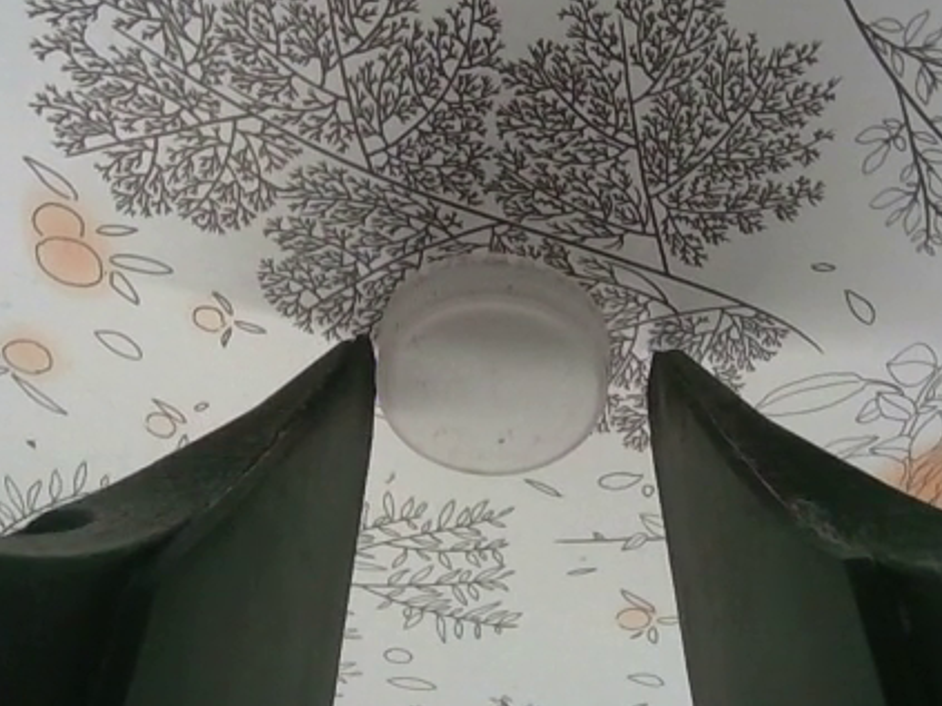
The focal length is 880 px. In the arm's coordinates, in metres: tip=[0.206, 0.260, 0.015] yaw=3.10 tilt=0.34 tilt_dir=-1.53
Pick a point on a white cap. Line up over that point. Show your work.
White cap: pixel (488, 364)
Where the gripper would land: (510, 363)
Offset right in the picture ≈ -0.003 m
Offset up in the picture ≈ 0.007 m
Picture right, in the arm's axes = (cos(yaw), sin(yaw)) = (cos(3.10), sin(3.10)) = (-0.999, 0.042)
Picture up, in the arm's axes = (-sin(yaw), cos(yaw)) = (-0.042, -0.999)
Move = offset right × picture right + offset up × picture up = -0.003 × (-0.999, 0.042) + 0.007 × (-0.042, -0.999) = (0.003, -0.007) m
Target = tip + move = (0.206, 0.260) + (0.003, -0.007) = (0.209, 0.253) m
Length of the move = √(0.003² + (-0.007)²) = 0.008 m
Lined up before the move (within 0.02 m)? 0.008 < 0.02, so yes
